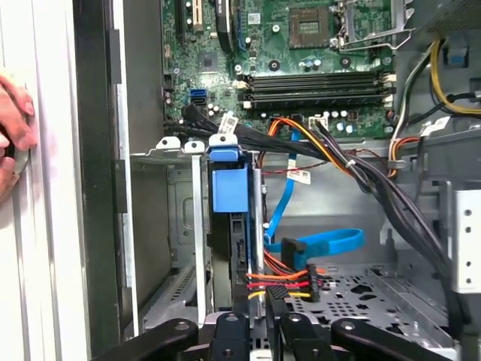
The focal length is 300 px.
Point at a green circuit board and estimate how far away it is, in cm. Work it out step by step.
Position in the image: (196, 63)
Edge pixels: (164, 69), (392, 69)
Size in the image = 392 − 164 = 228 px
Real size ≈ 24.4 cm
Depth = focal length × real size ÷ size in the image = 300 × 24.4 ÷ 228 = 32.1 cm
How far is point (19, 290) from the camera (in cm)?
36.2
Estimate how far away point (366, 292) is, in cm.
28.3
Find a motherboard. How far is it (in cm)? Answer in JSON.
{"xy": [259, 60], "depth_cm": 32.0}
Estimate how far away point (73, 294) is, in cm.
36.0
